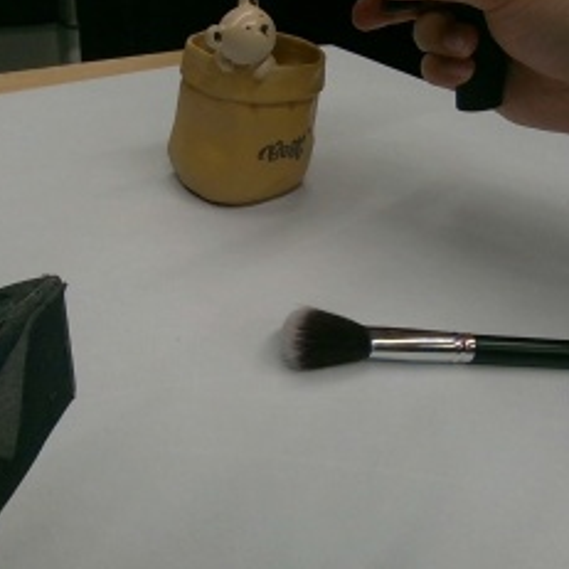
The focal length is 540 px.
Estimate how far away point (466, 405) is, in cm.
20.9
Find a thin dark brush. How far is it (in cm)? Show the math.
Location: (323, 338)
Edges: (282, 338), (368, 338)
Size in the image = 368 − 282 = 86 px
Actual size ≈ 3.5 cm
Distance = focal length × actual size ÷ size in the image = 540 × 3.5 ÷ 86 = 22.0 cm
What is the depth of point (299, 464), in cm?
17.8
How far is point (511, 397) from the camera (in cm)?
21.5
